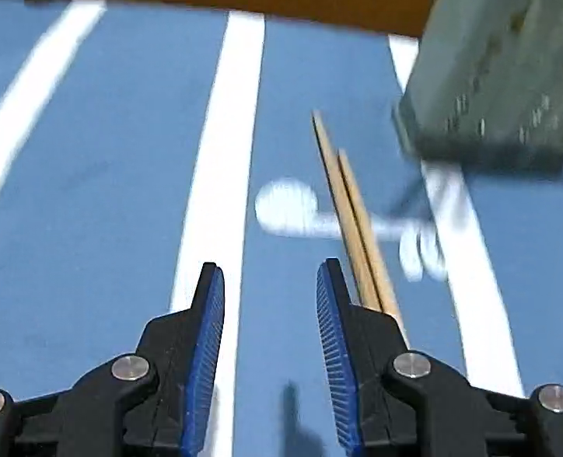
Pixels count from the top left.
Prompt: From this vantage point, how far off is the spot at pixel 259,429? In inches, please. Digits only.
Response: 6.9

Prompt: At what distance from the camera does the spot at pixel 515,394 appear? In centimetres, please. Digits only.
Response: 19.6

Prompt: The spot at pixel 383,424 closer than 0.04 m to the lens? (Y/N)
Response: N

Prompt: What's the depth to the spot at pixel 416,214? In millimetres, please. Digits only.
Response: 256

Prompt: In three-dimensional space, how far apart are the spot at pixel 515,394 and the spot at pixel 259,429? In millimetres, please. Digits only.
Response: 118

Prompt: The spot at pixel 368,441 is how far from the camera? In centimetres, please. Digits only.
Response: 7.0

